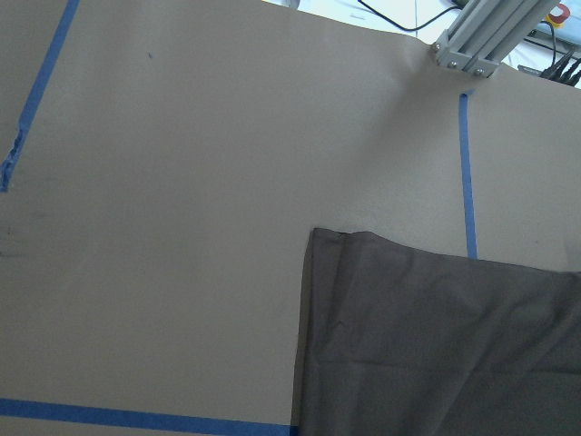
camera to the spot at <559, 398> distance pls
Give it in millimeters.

359 millimeters

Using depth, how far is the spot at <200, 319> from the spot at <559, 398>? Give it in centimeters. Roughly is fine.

31 centimeters

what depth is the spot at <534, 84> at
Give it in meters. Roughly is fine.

0.49 meters

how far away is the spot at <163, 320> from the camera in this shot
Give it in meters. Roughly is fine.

0.31 meters

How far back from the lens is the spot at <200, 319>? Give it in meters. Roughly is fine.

0.32 meters

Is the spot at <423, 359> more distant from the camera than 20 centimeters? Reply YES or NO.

YES

